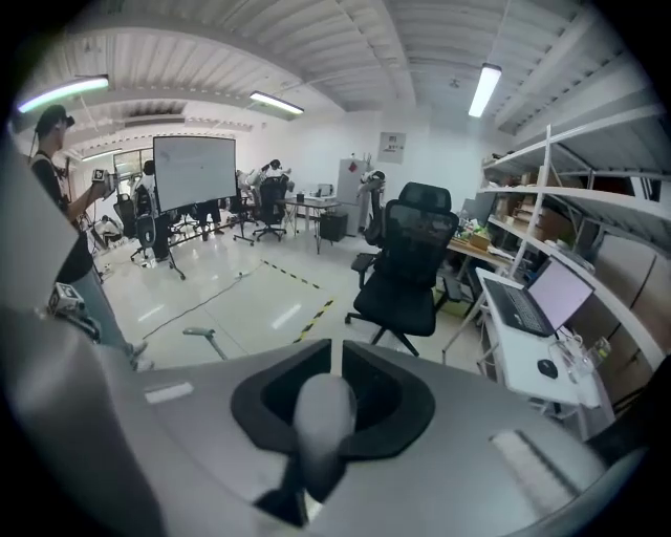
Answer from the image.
From this vantage point, how far off is the spot near column 210, row 336? Measure in metres. -> Roughly 0.41 m from the viewpoint.
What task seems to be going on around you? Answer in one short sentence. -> A person on the left seems to be operating or testing handheld equipment in a robotics workspace.
Estimate how far from the lens point column 404, row 283 is. Measure in metres. -> Point column 404, row 283 sits about 1.16 m away.
how far apart the spot near column 210, row 336 and point column 398, row 220
Measure in metres. -> Estimated: 1.22 m.
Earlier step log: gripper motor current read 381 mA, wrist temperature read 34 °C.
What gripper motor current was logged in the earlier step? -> 381 mA
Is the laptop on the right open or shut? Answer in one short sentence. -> The laptop is open.
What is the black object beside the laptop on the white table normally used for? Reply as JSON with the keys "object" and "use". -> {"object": "computer mouse", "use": "moving the pointer and clicking on a computer"}
